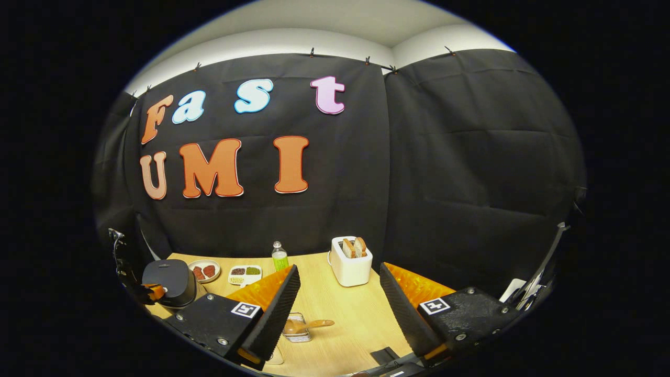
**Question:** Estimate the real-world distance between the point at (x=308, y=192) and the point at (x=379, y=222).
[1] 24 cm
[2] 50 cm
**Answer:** 2

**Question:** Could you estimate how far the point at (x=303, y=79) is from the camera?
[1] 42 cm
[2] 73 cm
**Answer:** 2

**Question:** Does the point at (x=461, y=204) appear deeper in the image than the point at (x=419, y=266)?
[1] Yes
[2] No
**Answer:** 2

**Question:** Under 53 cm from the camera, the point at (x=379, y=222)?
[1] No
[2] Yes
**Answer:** 1

